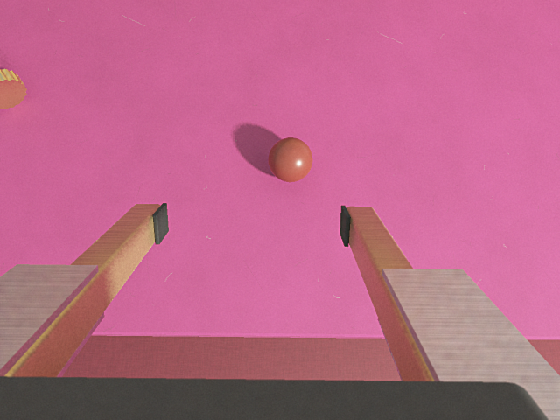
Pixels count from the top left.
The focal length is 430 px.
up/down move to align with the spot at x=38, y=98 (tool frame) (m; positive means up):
0.029
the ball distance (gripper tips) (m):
0.222
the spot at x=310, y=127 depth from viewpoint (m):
0.449
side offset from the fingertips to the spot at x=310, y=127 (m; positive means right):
0.042
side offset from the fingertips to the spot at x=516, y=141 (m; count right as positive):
0.268
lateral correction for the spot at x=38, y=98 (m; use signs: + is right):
-0.233
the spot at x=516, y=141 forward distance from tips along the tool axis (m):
0.303
